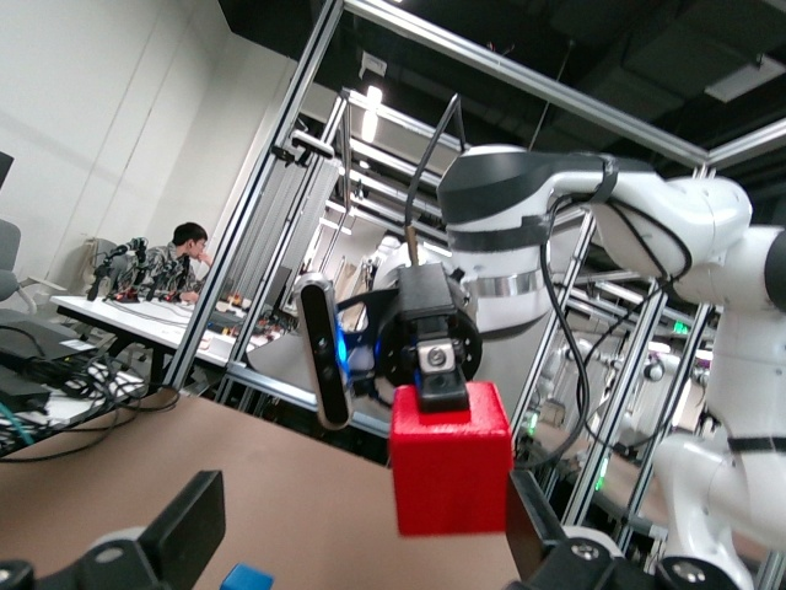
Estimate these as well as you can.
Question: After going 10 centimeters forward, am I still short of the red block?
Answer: no

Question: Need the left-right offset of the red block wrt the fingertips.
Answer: 3.7 centimeters right

